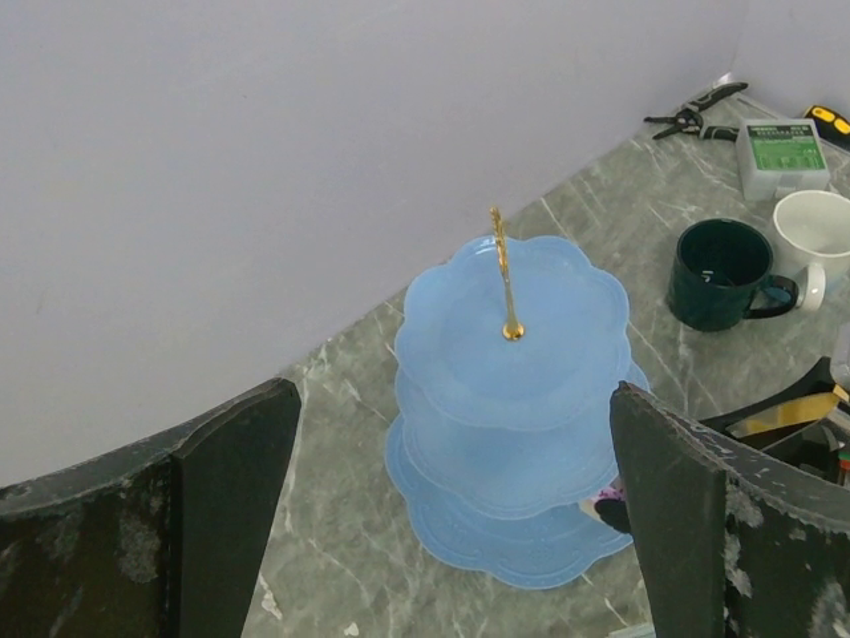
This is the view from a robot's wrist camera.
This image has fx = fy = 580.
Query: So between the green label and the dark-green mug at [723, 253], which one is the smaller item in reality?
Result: the green label
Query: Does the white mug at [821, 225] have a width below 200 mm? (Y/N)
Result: Y
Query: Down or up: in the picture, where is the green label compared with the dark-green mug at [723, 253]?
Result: up
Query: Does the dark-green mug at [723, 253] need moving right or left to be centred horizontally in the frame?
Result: left
